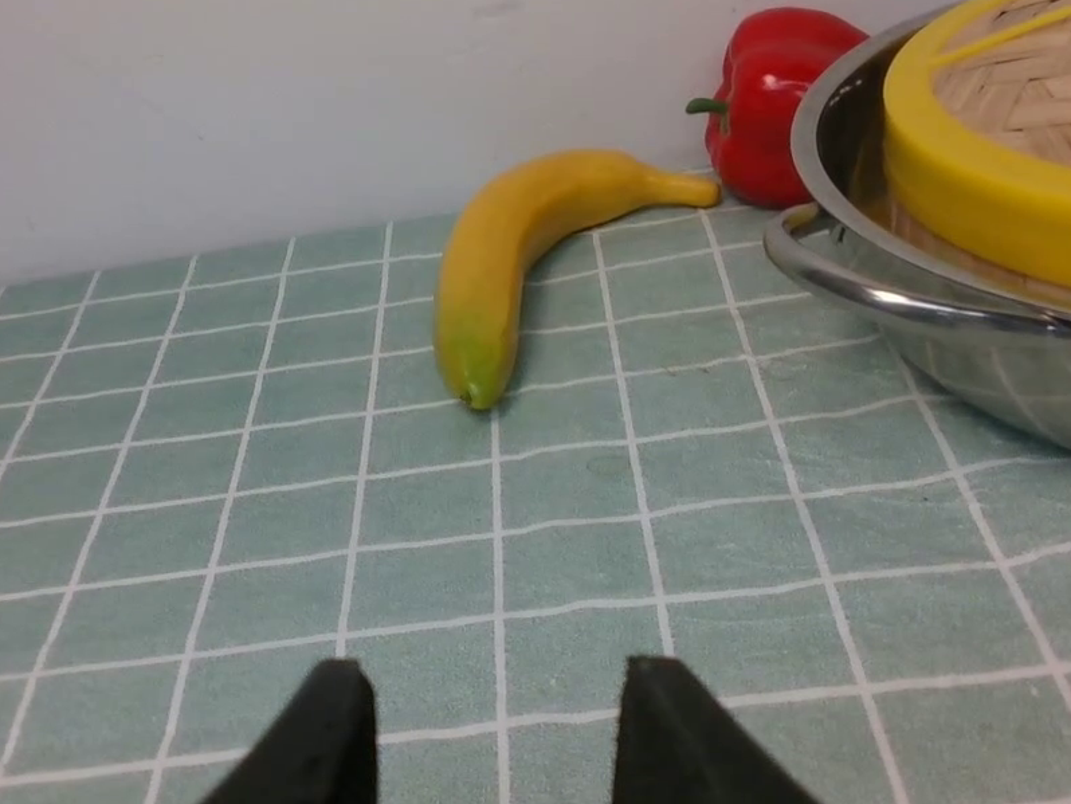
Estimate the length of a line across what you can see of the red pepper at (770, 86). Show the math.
Actual span ≈ 7.7 cm
Endpoints: (732, 193), (799, 8)
Span in the image = √((799 − 732)² + (193 − 8)²) = 197 px
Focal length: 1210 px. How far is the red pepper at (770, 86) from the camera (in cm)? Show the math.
Depth = focal length × actual span ÷ span in the image = 1210 × 7.7 ÷ 197 = 47.3 cm
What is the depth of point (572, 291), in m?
0.484
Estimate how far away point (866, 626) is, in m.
0.324
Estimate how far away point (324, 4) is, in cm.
49.9
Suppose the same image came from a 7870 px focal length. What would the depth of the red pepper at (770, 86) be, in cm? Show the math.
Depth = focal length × actual span ÷ span in the image = 7870 × 7.7 ÷ 197 = 307.6 cm
